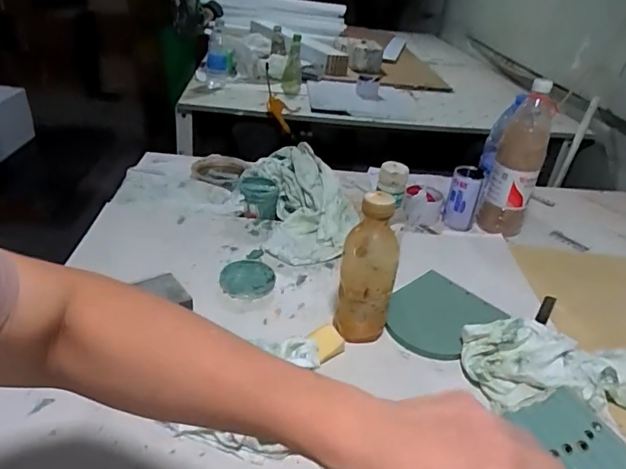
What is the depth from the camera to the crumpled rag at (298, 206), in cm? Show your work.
Opposite edges: (286, 146), (320, 263)
True span parallel to the image plane ≈ 23.1 cm
Span in pixels = √((320 - 286)² + (263 - 146)²) = 122 px
Focal length ≈ 490 px
Distance = focal length · true span / span in pixels = 490 · 23.1 / 122 = 92.8 cm
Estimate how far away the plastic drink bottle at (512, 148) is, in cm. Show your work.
Opposite edges: (543, 78), (497, 233)
True span parallel to the image plane ≈ 31.1 cm
Span in pixels = √((543 - 497)² + (233 - 78)²) = 162 px
Distance = focal length · true span / span in pixels = 490 · 31.1 / 162 = 94.1 cm
